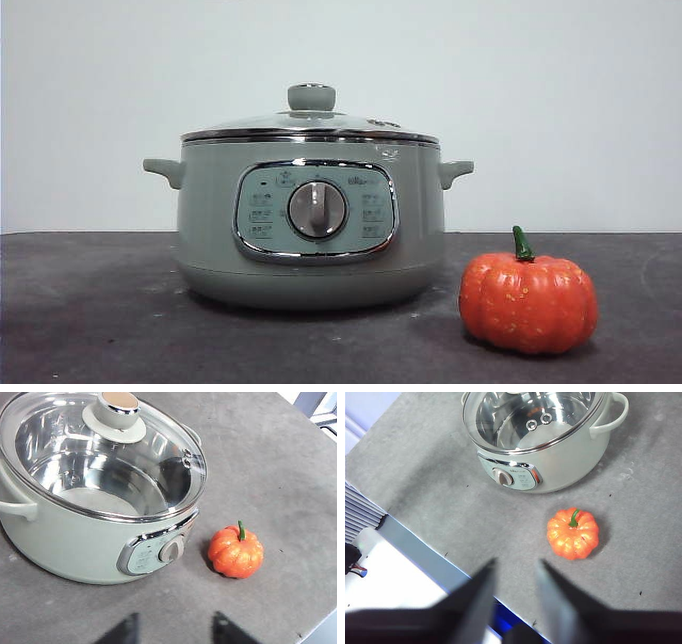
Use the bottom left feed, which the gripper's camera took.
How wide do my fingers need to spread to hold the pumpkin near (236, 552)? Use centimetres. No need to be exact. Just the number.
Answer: 8
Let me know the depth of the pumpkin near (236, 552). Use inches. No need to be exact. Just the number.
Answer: 19
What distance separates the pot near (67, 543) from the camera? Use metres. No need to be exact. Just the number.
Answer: 0.36
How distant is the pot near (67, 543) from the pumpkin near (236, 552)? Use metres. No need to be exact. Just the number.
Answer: 0.24
